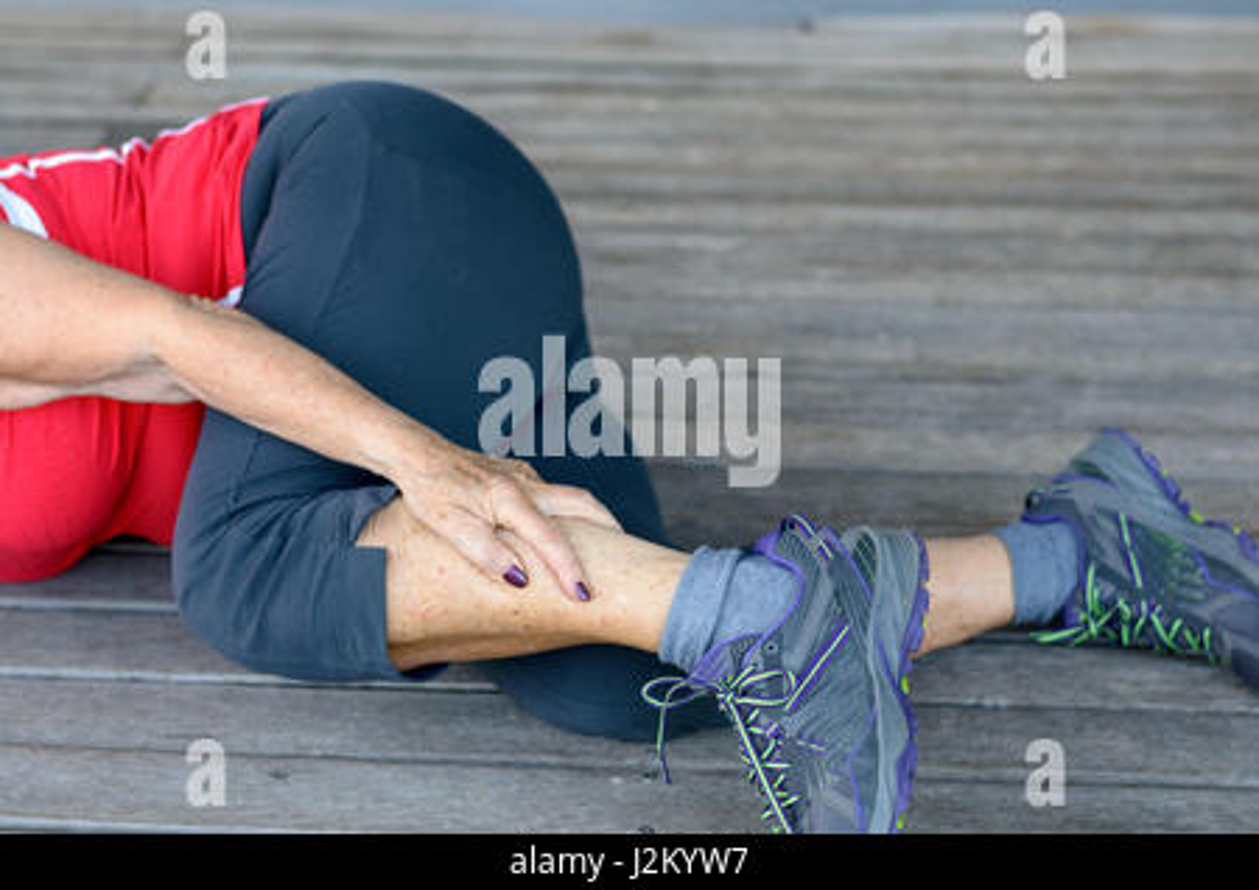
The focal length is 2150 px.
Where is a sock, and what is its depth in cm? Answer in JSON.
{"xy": [723, 603], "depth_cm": 146.1}
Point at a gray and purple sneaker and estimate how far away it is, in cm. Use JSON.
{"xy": [823, 681], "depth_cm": 145.2}
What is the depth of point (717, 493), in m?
1.909
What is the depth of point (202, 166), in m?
1.654
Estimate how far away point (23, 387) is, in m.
1.533
